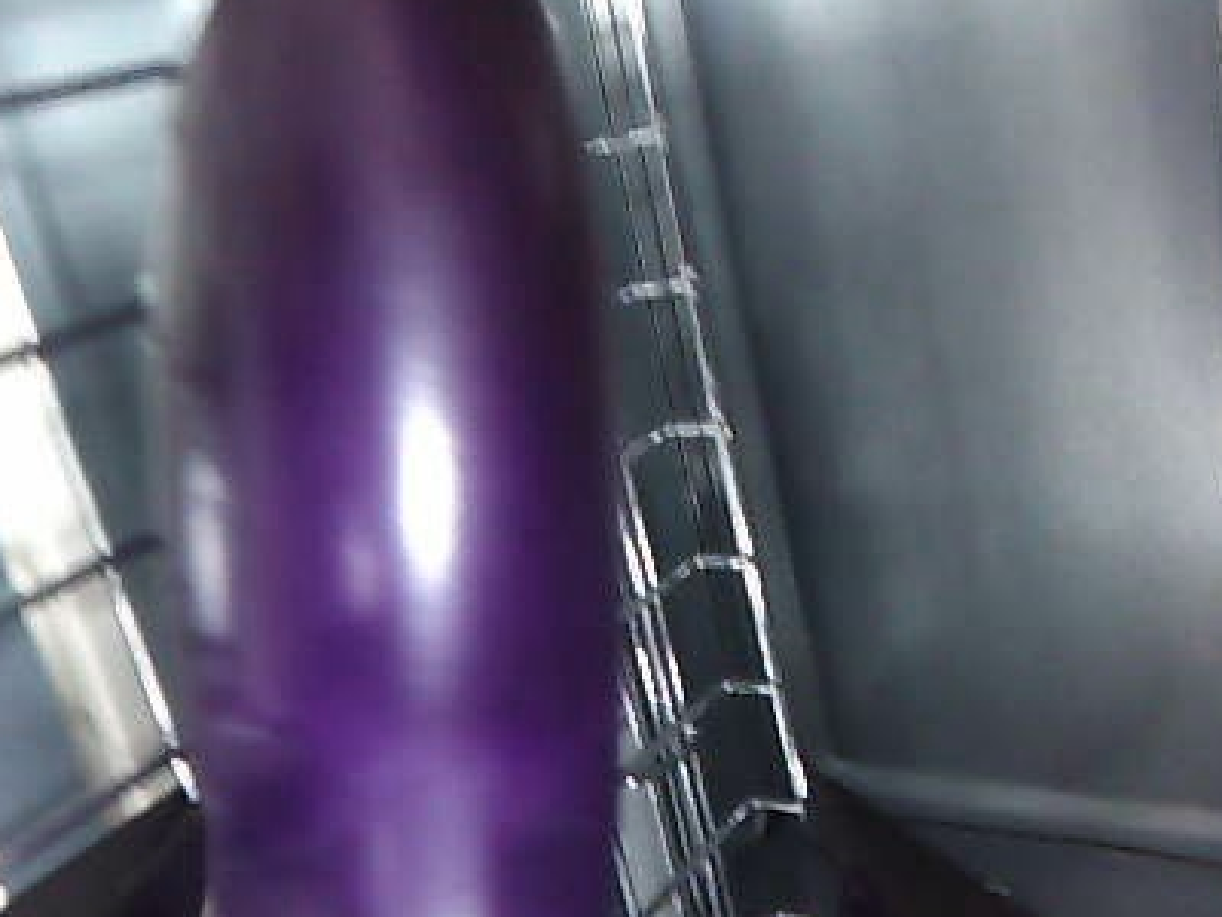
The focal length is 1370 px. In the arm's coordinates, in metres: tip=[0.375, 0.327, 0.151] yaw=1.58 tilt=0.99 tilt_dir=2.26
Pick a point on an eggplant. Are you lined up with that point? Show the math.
Eggplant: at (386, 298)
Going straight down, the gripper lands at: (512, 831)
Gap right in the picture ≈ -0.029 m
Gap up in the picture ≈ 0.039 m
Picture right, in the arm's axes = (cos(yaw), sin(yaw)) = (cos(1.58), sin(1.58)) = (-0.009, 1.000)
Picture up, in the arm's axes = (-sin(yaw), cos(yaw)) = (-1.000, -0.009)
Move = gap right · picture right + gap up · picture up = -0.029 · (-0.009, 1.000) + 0.039 · (-1.000, -0.009) = (-0.039, -0.029) m
Target = tip + move = (0.375, 0.327) + (-0.039, -0.029) = (0.336, 0.298) m
Length of the move = √((-0.039)² + (-0.029)²) = 0.049 m
Lined up (within 0.02 m)? 0.049 ≥ 0.02, so no
